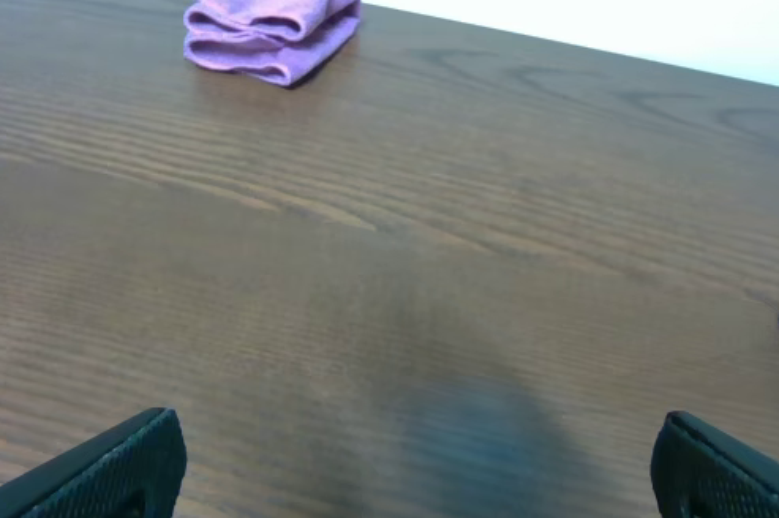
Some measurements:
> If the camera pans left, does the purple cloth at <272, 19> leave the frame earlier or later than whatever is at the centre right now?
later
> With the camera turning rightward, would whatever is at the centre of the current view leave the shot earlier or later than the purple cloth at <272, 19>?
later
